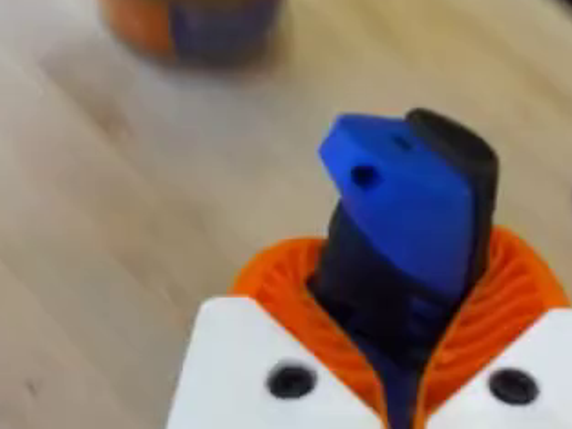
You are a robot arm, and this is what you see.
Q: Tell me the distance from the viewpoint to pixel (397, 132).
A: about 17.0cm
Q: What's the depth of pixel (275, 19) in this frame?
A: about 52.1cm
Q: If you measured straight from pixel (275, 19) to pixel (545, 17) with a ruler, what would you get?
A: about 25.8cm
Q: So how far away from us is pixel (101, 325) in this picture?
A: about 40.9cm
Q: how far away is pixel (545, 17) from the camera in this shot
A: about 58.8cm
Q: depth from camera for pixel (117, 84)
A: about 49.5cm
